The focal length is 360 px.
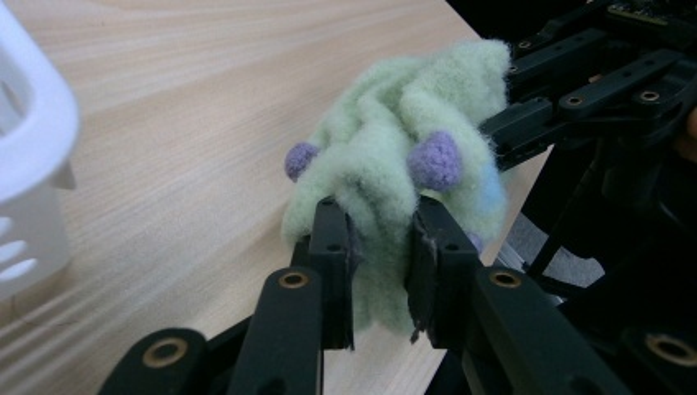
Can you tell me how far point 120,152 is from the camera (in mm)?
148

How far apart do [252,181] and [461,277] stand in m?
0.123

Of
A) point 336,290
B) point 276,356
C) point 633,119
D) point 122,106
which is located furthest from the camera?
point 122,106

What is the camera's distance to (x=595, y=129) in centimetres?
12.8

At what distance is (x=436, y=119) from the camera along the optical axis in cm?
11.7

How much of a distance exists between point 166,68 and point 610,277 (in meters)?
0.400

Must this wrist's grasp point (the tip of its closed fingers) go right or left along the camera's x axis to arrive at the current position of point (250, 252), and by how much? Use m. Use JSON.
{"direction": "left", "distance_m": 0.052}

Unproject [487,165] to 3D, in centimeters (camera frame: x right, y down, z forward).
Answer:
(4.6, -1.0, 11.7)

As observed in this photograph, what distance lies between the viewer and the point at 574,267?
4.206ft

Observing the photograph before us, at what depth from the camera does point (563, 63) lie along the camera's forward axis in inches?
6.24

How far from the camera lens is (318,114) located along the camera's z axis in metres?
0.217

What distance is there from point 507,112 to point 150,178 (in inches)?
5.80

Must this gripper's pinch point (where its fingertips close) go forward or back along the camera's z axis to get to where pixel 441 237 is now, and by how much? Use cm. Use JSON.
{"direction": "back", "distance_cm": 3.4}

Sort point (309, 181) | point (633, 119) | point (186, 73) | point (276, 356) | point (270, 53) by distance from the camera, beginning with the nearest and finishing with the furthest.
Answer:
point (276, 356)
point (309, 181)
point (633, 119)
point (186, 73)
point (270, 53)

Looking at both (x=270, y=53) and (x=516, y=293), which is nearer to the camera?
(x=516, y=293)

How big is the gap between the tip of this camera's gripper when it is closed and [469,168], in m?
0.033

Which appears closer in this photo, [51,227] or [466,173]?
[51,227]

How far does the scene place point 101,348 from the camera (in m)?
0.115

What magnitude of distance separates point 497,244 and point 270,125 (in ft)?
0.539

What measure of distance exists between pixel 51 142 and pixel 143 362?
1.58 inches

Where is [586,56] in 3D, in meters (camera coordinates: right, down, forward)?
(0.108, -0.063, 0.159)

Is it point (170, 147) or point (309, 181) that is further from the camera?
point (170, 147)

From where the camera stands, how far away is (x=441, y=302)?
0.073m

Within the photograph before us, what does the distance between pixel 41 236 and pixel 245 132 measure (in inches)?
4.20

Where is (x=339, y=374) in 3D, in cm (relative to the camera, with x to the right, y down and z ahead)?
(-0.3, 7.4, 14.8)

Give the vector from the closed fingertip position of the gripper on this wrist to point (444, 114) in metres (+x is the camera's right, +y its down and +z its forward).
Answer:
(0.022, -0.034, 0.006)

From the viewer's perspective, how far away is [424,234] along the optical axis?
0.082 metres
